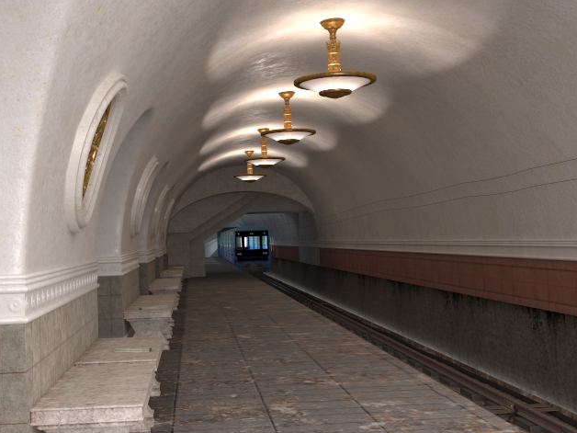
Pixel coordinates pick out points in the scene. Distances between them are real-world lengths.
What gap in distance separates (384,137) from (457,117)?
3.77 metres

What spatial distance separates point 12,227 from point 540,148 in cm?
777

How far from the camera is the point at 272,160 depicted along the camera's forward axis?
63.2 ft

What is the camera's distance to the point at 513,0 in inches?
322

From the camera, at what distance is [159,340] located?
23.7 ft

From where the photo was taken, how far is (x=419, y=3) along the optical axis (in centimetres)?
908

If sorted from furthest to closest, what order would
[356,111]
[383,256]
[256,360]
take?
[383,256]
[356,111]
[256,360]

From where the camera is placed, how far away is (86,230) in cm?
682

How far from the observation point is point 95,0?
4314mm

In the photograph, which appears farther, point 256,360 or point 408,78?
point 408,78

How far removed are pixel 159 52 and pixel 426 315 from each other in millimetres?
11327

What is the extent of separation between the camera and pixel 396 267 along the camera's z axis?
19.0m

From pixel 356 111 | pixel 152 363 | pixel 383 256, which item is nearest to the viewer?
pixel 152 363

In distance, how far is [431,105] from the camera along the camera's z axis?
12576 millimetres

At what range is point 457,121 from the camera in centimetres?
1234

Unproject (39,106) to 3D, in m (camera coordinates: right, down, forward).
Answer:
(-1.31, -0.58, 4.18)

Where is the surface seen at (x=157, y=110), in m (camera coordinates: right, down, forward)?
(-1.52, -1.23, 9.35)

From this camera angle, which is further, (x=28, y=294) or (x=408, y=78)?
(x=408, y=78)

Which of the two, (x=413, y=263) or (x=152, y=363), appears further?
(x=413, y=263)

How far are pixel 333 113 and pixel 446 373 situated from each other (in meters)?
5.62

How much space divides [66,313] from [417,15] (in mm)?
5714

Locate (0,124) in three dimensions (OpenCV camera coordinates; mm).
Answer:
(-1516, -483, 4188)

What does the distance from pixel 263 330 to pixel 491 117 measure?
14.8 ft
